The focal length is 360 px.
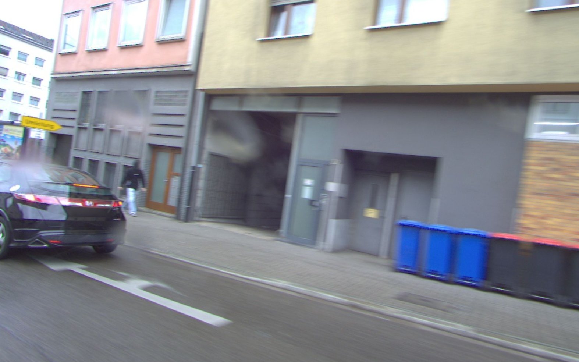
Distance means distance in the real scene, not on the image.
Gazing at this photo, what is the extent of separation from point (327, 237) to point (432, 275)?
278 centimetres

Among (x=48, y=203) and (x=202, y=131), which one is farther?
(x=202, y=131)

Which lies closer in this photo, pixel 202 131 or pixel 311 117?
pixel 311 117

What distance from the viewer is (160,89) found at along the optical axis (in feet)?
43.7

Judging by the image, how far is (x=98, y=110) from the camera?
15702 millimetres

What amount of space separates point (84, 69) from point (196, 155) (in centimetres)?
815

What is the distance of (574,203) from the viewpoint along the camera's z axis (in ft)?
20.4

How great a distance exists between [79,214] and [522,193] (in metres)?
7.61

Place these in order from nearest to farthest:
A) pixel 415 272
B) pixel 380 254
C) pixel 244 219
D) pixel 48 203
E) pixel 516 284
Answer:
pixel 48 203 < pixel 516 284 < pixel 415 272 < pixel 380 254 < pixel 244 219

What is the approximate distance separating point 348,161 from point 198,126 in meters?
5.36

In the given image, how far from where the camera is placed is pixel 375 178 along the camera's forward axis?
9.48 m

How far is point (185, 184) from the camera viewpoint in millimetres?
12139

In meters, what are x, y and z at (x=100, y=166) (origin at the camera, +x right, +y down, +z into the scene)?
(-7.51, -0.53, 15.05)

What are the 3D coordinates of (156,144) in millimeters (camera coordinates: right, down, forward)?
(-4652, -1220, 13227)

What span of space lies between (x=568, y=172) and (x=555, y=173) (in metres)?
0.20

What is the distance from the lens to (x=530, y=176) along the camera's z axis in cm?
664

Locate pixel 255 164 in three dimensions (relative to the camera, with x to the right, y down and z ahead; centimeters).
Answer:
(-128, -58, 1419)

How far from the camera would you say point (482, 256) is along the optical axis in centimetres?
647

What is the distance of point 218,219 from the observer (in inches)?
508

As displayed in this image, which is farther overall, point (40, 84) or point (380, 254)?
point (40, 84)

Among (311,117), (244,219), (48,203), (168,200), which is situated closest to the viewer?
(48,203)

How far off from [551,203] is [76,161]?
17.3m

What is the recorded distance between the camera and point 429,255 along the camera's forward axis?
6954 mm
